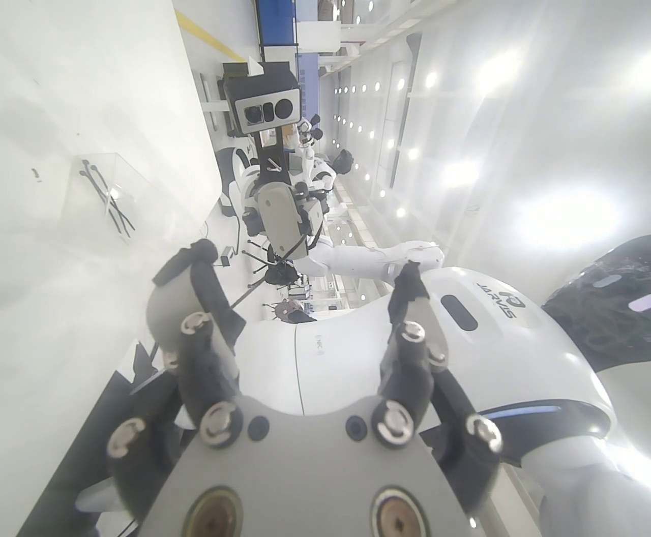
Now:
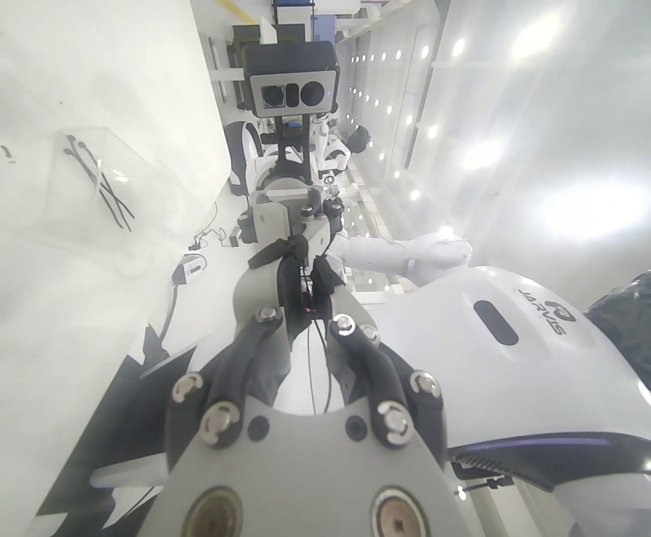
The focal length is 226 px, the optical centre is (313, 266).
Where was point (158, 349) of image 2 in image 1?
[149, 367]
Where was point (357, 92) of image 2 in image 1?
[341, 120]
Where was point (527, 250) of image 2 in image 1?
[510, 261]
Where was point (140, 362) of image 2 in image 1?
[130, 380]
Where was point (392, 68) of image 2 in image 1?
[372, 99]
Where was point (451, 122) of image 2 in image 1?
[430, 145]
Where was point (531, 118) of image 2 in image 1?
[501, 140]
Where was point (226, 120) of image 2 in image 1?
[217, 146]
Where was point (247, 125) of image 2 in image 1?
[237, 151]
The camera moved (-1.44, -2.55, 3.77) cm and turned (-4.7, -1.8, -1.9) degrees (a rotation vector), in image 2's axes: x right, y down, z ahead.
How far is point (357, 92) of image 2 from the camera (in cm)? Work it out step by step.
Same point in image 1: (341, 120)
Lens distortion: small
Without the rotation = (341, 120) rotated by (4.7, 1.8, 1.9) degrees = (356, 93)
Disparity in x = 356 − 357 = -1 px, too small to triangulate
Depth by eye ≈ 593.8 cm
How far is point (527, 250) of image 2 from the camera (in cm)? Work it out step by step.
Same point in image 1: (510, 261)
Lens distortion: small
Without the rotation = (510, 261) rotated by (4.7, 1.8, 1.9) degrees = (524, 249)
Disparity in x = 524 − 527 = -3 px, too small to triangulate
Depth by eye ≈ 348.2 cm
